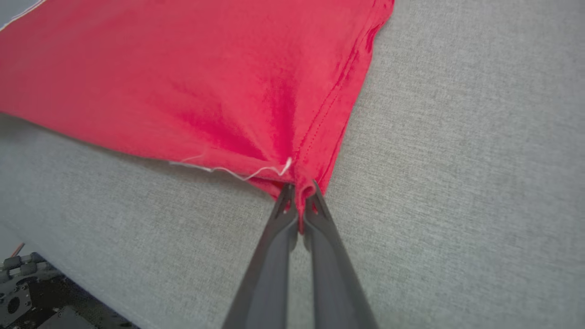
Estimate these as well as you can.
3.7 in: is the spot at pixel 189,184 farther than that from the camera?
yes
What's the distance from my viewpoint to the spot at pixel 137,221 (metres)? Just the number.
0.156
